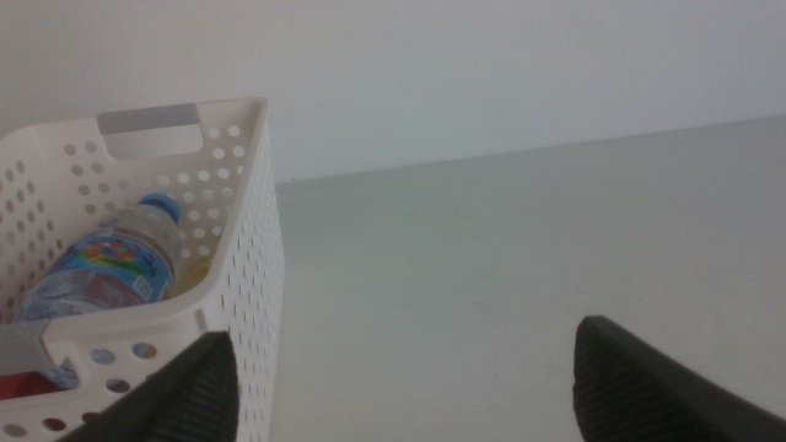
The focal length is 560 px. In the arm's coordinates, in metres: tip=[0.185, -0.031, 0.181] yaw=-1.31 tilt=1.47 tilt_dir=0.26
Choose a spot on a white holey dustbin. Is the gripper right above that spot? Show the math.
White holey dustbin: pixel (252, 233)
Spot straight below the gripper: below the image
Gap right in the image ≈ -0.083 m
Gap up in the image ≈ 0.178 m
Image right, in the arm's axes = (cos(yaw), sin(yaw)) = (cos(-1.31), sin(-1.31)) = (0.258, -0.966)
Image up, in the arm's axes = (-sin(yaw), cos(yaw)) = (0.966, 0.258)
Move = gap right * image right + gap up * image up = -0.083 * (0.258, -0.966) + 0.178 * (0.966, 0.258) = (0.151, 0.126) m
Target = tip + move = (0.185, -0.031) + (0.151, 0.126) = (0.336, 0.095) m
Length of the move = sqrt(0.151^2 + 0.126^2) = 0.197 m
Lined up (within 0.02 m)? 0.197 >= 0.02, so no
